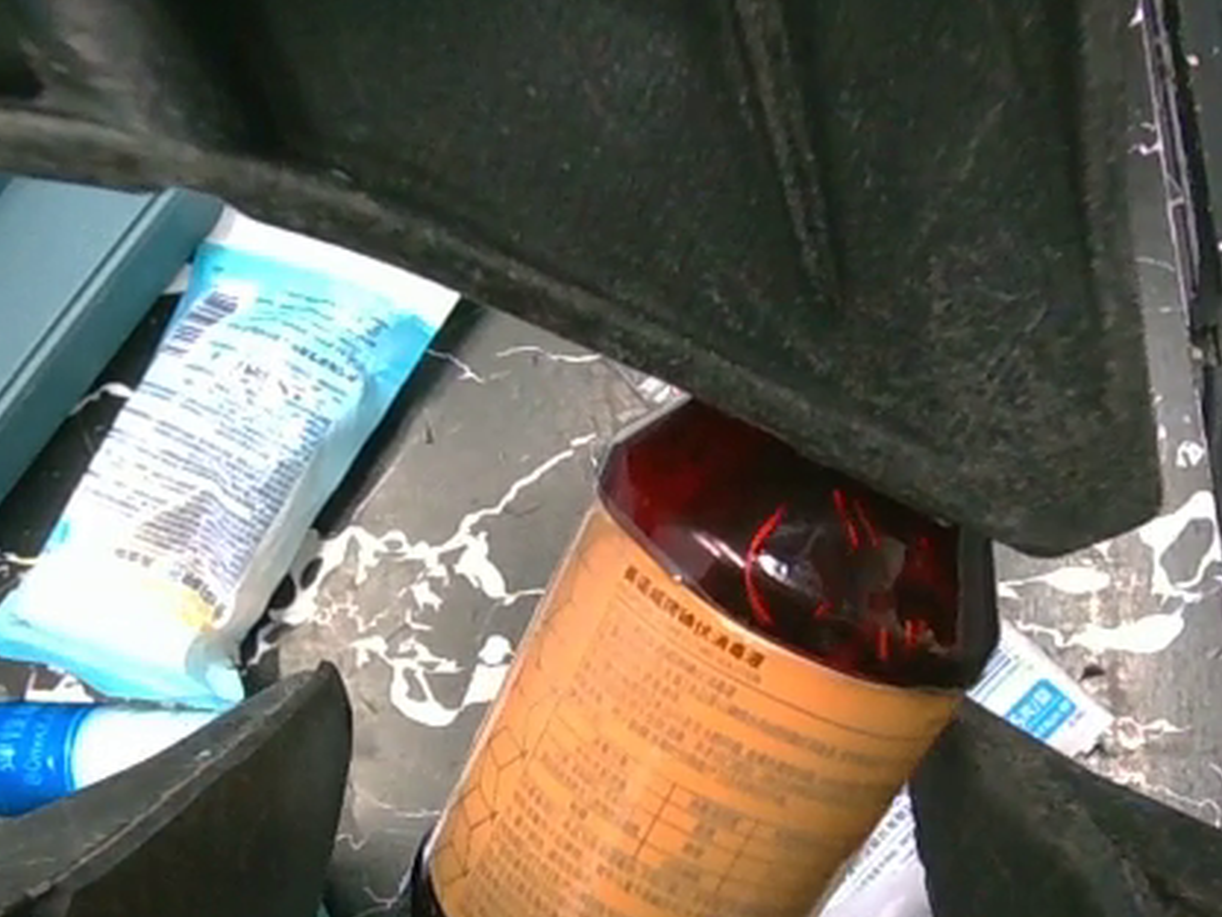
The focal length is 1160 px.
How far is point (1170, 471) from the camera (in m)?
0.287
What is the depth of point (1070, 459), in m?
0.092
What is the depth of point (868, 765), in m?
0.107
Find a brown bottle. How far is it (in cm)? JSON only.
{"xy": [747, 662], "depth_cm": 10.2}
